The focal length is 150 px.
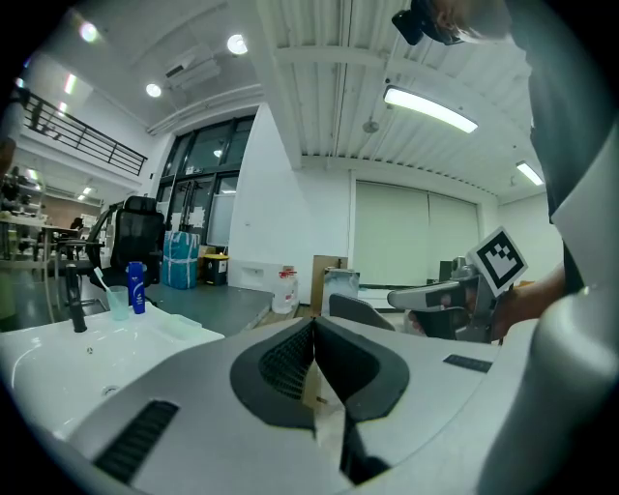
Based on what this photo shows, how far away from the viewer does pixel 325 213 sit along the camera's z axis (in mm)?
2590

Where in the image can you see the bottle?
[136, 289]

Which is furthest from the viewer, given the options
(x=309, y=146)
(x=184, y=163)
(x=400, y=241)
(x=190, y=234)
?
(x=184, y=163)

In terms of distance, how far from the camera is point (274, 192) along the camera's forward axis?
265.1 cm

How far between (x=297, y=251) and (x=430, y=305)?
246.0 centimetres

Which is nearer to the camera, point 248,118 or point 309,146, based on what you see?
point 309,146

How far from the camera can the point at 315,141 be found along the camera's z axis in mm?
2165

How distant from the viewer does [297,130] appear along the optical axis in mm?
1858

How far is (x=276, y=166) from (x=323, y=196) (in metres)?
1.150

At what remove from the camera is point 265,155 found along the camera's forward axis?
2702mm

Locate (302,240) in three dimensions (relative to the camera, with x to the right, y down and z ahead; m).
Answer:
(-0.141, -0.096, 2.582)

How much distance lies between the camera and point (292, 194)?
8.640 feet

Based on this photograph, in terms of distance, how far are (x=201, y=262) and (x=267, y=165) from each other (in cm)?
224.4

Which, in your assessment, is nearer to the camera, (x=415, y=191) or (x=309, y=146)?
(x=309, y=146)

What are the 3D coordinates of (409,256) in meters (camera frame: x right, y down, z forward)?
(1.991, 0.223, 2.594)

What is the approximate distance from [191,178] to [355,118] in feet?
13.328

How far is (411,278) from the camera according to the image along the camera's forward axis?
2.575 meters

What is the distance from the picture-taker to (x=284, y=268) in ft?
8.383
